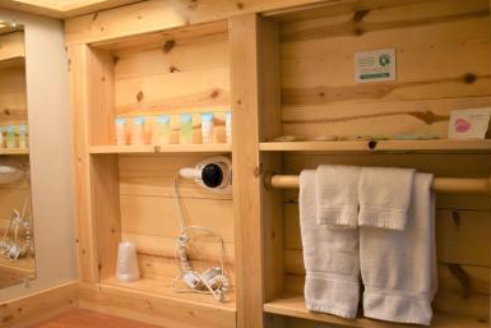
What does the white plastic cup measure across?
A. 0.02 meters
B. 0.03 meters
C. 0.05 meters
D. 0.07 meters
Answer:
D
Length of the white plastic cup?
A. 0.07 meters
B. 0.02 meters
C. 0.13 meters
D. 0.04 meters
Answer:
C
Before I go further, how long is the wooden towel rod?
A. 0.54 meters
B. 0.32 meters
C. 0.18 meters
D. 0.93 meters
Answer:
A
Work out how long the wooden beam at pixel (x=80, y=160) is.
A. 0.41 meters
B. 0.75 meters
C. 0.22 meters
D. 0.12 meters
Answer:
B
